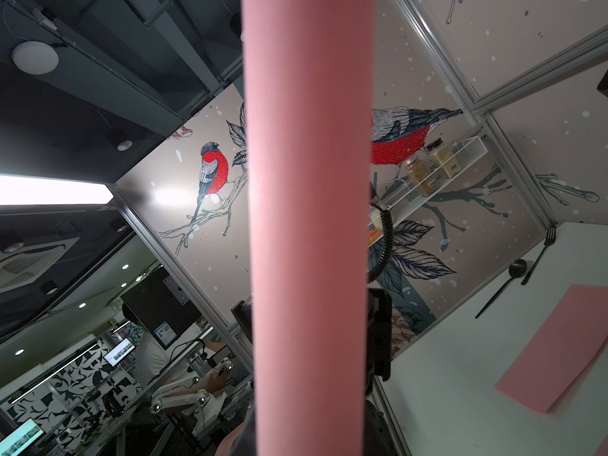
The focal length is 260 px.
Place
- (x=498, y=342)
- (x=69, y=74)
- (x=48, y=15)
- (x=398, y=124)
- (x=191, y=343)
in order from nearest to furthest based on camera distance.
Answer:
(x=498, y=342)
(x=398, y=124)
(x=191, y=343)
(x=48, y=15)
(x=69, y=74)

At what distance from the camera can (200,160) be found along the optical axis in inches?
32.16

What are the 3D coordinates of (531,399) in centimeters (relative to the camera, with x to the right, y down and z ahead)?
(41.8, 29.3, 47.0)

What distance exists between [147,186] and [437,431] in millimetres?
979

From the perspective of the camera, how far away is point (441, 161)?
71.3 centimetres

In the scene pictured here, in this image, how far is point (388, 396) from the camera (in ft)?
2.279

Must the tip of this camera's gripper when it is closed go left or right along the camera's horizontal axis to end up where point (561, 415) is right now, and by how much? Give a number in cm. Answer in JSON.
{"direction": "right", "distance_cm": 42.9}

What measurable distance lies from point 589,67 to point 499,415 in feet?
2.198

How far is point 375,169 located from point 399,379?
0.581 meters

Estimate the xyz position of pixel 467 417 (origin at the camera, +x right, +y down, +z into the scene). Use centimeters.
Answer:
(33.3, 35.8, 52.2)

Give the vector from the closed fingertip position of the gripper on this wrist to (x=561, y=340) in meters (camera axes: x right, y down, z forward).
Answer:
(0.518, 0.161, 0.419)

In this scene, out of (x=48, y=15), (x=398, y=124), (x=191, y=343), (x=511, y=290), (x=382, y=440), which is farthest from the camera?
(x=48, y=15)

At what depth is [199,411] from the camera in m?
1.329

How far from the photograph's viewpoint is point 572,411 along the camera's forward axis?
0.421m

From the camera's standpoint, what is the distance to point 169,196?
823 millimetres

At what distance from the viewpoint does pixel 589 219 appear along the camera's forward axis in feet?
2.327

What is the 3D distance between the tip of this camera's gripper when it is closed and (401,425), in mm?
676

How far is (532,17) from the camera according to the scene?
0.538 m

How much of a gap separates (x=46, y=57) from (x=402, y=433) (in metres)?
2.697

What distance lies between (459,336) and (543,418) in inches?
10.02

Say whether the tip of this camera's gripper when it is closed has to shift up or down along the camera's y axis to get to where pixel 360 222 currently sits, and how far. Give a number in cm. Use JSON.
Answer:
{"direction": "up", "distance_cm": 5.1}

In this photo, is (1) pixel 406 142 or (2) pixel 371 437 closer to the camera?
(2) pixel 371 437

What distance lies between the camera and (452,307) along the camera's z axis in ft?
2.794

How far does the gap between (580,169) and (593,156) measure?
5.3cm

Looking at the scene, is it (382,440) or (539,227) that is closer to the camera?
(382,440)

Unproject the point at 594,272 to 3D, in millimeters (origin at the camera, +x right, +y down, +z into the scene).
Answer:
(661, 94, 579)

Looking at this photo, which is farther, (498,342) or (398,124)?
(398,124)
